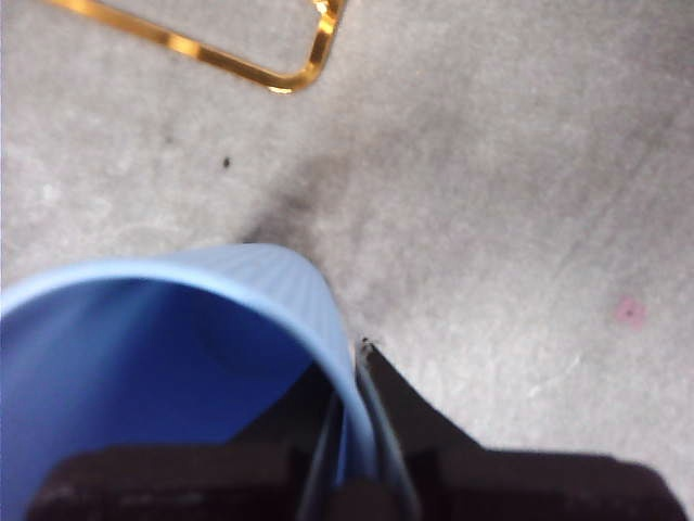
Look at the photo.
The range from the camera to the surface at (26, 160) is 197 millimetres.
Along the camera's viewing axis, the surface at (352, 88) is 178 millimetres out.
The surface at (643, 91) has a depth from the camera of 167 millimetres.
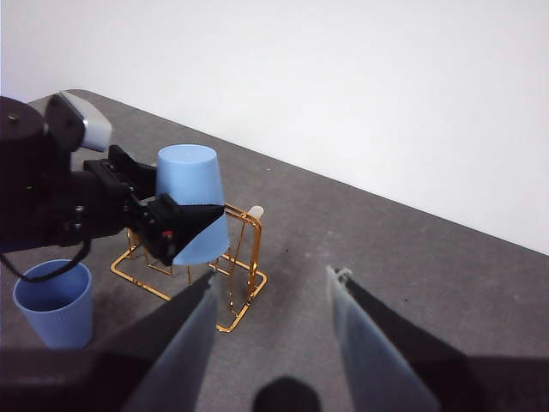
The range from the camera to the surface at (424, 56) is 707 millimetres.
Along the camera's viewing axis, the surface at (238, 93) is 894 millimetres out.
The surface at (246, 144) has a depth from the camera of 961 millimetres.
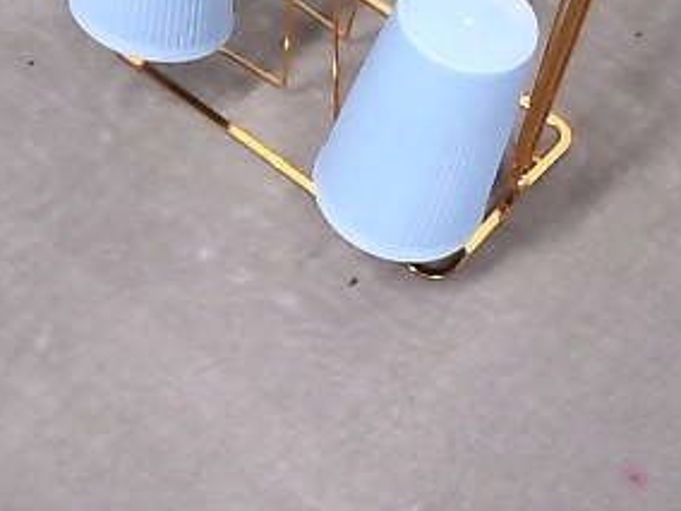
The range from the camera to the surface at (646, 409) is 504 millimetres.
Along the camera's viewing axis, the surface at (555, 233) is 553 millimetres out.
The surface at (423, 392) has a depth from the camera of 498 millimetres.
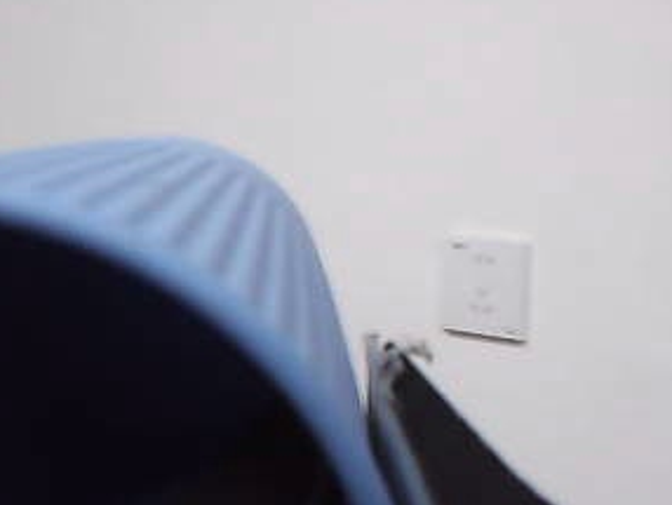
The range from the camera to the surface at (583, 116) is 905 millimetres.
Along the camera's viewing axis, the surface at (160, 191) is 123 millimetres out.
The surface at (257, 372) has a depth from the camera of 193 millimetres.
